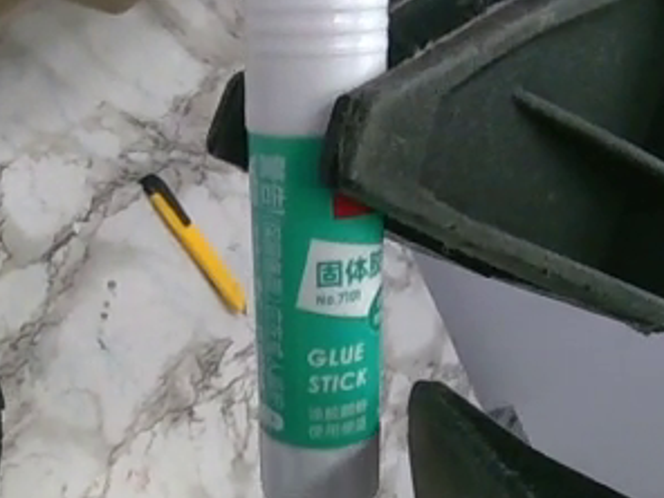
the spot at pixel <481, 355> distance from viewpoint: 863 mm
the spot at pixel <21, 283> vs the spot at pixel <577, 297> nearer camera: The spot at pixel <577, 297>
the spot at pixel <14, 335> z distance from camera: 412 mm
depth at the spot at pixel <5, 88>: 460 mm
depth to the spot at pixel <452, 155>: 131 mm
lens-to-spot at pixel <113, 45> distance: 548 mm
